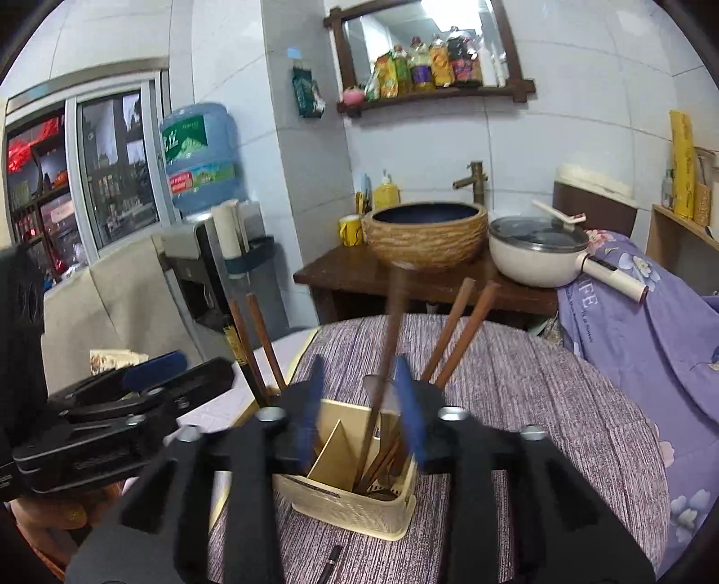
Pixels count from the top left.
**Could you work out the distance between the surface at (257, 339) and the surface at (378, 176)?
Options: 81.5 centimetres | 152.0 centimetres | 283.5 centimetres | 43.7 centimetres**
81.5 centimetres

**The surface at (339, 396) from the surface at (332, 506), distance?
Options: 38.1 centimetres | 23.3 centimetres | 62.3 centimetres**
23.3 centimetres

**Estimate depth: the surface at (378, 176).
Options: 186.2 centimetres | 108.5 centimetres**
108.5 centimetres

**Roughly how far is the surface at (232, 207) from the surface at (553, 373) in the actual scene?
Options: 166.2 centimetres | 86.9 centimetres**
86.9 centimetres

**From the viewpoint of this shot, is the surface at (339, 396) under 92 centimetres away?
Options: Yes | No**
Yes

**Looking at this photo, what's the depth of the surface at (257, 339)?
Options: 276.2 centimetres | 100.5 centimetres | 166.6 centimetres**
100.5 centimetres

**Report the depth value at the surface at (232, 207).
Options: 72.9 centimetres | 243.1 centimetres | 444.1 centimetres | 133.1 centimetres**
72.9 centimetres

**Which is more close to camera, the surface at (553, 373) or the surface at (332, 506)?
Options: the surface at (332, 506) | the surface at (553, 373)**
the surface at (332, 506)

